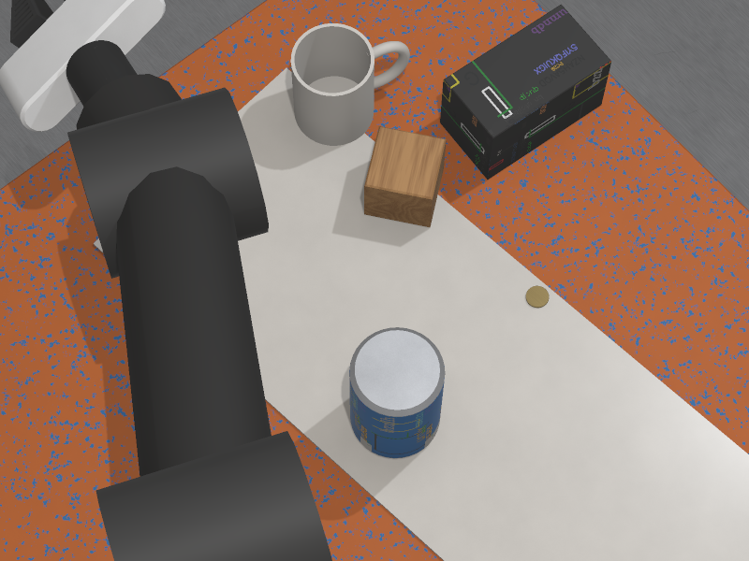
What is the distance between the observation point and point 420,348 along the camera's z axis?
1525mm

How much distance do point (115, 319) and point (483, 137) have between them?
1.134 feet

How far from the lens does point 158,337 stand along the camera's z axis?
1103mm

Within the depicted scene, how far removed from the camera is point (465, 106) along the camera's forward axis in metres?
1.649

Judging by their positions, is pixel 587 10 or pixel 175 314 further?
pixel 587 10

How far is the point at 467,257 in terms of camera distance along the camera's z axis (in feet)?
5.502

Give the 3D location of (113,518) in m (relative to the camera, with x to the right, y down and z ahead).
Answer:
(-0.132, 0.120, 0.992)

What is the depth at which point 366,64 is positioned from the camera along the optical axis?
1.688 metres

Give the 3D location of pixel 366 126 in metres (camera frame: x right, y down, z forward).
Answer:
(-0.007, -0.135, 1.718)

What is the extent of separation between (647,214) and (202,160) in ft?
1.954

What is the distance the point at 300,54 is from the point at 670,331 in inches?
15.42

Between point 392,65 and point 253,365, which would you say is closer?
point 253,365

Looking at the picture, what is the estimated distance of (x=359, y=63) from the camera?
5.586ft

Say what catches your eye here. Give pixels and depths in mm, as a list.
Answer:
- can [396,392]: 1511 mm
- box [524,91]: 1654 mm

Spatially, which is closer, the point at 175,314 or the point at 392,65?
the point at 175,314

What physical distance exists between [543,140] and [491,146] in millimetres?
84

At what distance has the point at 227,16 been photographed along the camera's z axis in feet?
8.508

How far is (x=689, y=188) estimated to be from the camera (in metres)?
1.707
